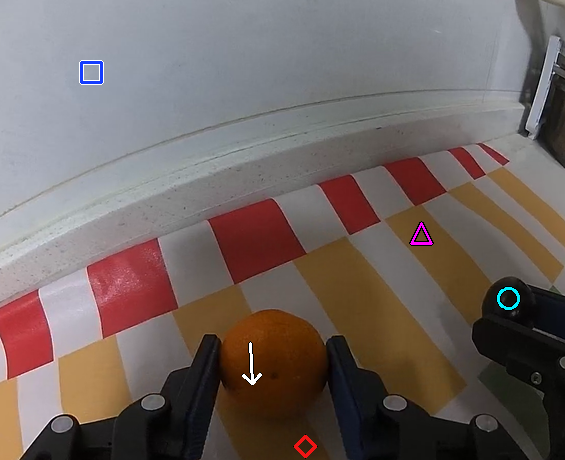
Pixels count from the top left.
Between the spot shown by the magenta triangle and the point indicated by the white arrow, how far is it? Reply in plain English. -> Roughly 5.8 inches in a straight line.
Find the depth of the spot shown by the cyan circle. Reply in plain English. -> It's 4.1 inches away.
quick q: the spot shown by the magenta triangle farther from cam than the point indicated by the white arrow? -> yes
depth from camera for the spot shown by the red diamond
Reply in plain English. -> Approximately 4.0 inches.
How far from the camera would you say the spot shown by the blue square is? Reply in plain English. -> I'd estimate 4.4 inches.
